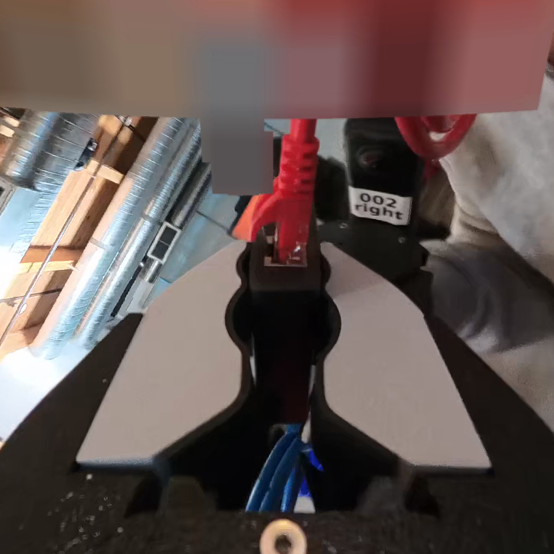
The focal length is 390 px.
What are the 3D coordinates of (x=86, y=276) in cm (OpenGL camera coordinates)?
(-236.3, 1.5, -485.4)

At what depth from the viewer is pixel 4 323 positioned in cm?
475.8

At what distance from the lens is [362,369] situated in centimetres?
7.9

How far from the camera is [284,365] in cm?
11.1

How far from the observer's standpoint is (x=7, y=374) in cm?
458.5

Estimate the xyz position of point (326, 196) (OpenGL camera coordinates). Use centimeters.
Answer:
(4.1, 6.7, -32.3)

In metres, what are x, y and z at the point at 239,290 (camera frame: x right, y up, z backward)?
(-0.010, -0.003, -0.102)

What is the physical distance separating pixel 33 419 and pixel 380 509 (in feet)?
0.197

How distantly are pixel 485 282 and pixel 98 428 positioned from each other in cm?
36.1

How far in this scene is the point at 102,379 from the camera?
7.7cm

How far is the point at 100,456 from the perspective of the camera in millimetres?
64

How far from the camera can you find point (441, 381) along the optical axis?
0.077 meters

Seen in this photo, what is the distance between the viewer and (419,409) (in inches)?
2.82

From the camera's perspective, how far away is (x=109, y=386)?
7.6 cm

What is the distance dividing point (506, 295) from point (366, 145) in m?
0.239
